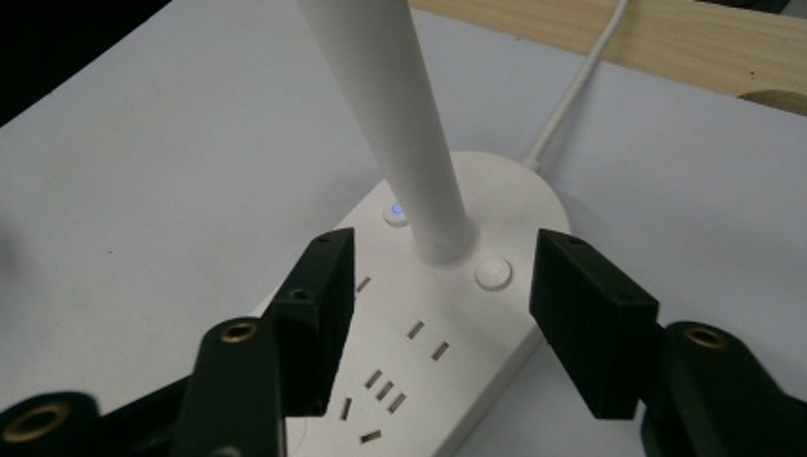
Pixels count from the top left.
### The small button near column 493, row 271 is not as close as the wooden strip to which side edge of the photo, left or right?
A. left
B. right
B

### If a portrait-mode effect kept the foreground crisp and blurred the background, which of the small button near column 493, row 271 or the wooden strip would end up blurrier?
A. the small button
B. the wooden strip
B

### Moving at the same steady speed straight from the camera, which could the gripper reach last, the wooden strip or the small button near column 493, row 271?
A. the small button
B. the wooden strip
B

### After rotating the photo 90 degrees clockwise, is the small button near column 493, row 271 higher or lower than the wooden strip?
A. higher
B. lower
A

